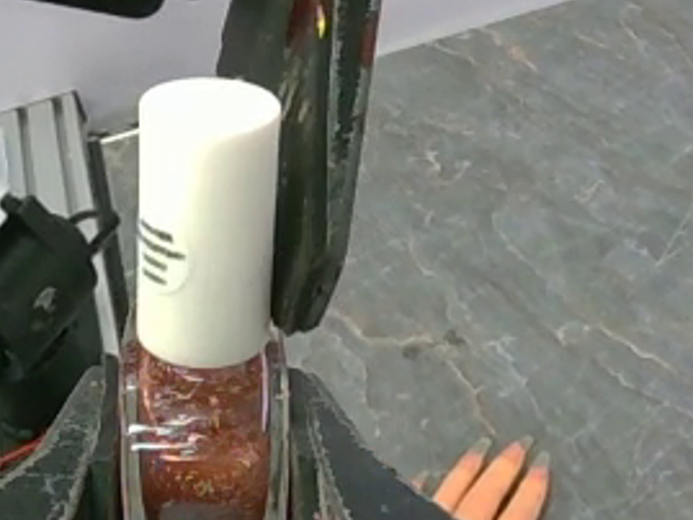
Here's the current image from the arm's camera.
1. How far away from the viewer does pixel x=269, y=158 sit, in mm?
The camera is 108 millimeters from pixel x=269, y=158.
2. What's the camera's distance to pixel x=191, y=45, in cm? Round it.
Looks like 82 centimeters.
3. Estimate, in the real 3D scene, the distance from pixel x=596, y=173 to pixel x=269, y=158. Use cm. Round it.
60 centimeters or so.
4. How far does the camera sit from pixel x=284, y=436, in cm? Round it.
It's roughly 12 centimeters from the lens.
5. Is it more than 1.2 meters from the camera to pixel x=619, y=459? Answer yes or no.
no
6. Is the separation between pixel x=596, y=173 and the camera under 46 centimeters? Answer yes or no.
no
